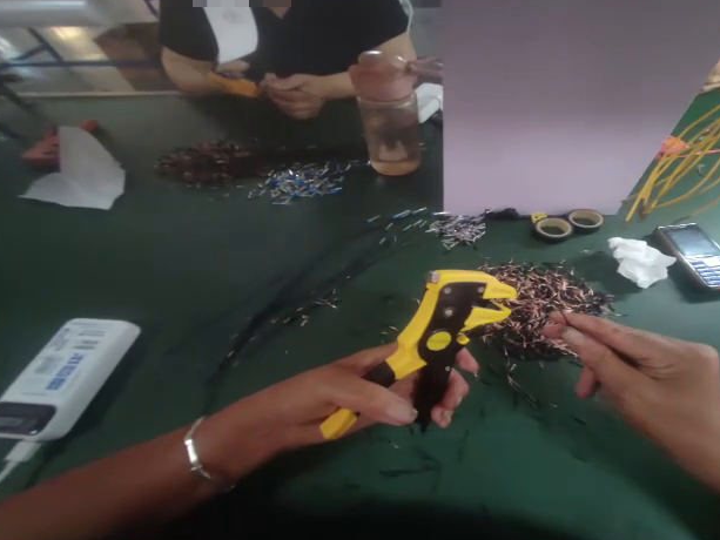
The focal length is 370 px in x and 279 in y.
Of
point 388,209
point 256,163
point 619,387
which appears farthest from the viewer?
point 256,163

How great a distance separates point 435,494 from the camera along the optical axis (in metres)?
0.281

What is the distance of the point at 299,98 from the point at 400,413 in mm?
682

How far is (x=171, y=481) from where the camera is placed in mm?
264

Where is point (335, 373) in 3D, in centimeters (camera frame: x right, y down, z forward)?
(-1.3, 8.9, 24.2)

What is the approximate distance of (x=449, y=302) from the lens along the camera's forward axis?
222 mm

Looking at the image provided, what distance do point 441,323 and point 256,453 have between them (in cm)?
17.6

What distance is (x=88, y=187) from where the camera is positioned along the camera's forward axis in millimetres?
660

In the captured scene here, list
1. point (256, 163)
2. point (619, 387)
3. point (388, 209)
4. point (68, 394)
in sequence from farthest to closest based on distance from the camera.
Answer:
point (256, 163), point (388, 209), point (68, 394), point (619, 387)

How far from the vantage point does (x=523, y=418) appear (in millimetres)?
306

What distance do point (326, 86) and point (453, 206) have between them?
0.417m

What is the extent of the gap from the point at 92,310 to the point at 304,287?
0.260m

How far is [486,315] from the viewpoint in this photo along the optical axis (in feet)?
0.792

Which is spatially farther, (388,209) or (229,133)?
(229,133)

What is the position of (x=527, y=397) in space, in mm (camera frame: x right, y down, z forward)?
(158, 158, 317)

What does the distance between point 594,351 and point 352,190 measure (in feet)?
1.506

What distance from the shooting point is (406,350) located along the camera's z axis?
0.769 feet

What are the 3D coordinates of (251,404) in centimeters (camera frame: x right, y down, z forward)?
(-7.0, 12.2, 26.7)

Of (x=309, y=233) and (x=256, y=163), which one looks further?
(x=256, y=163)

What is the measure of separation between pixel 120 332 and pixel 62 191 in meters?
0.382

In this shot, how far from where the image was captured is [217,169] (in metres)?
0.664

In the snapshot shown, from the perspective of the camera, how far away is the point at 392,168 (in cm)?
59.1

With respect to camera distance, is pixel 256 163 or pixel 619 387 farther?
pixel 256 163
